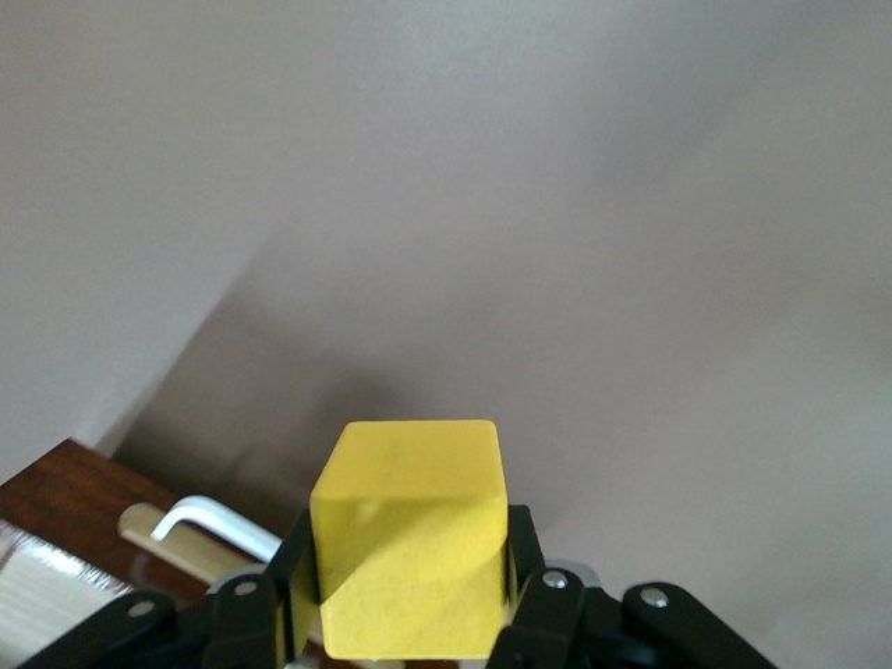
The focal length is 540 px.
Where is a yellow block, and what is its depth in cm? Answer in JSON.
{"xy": [410, 498], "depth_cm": 13.3}
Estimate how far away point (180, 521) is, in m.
0.340
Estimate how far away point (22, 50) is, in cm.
36.4
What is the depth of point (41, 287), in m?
0.417
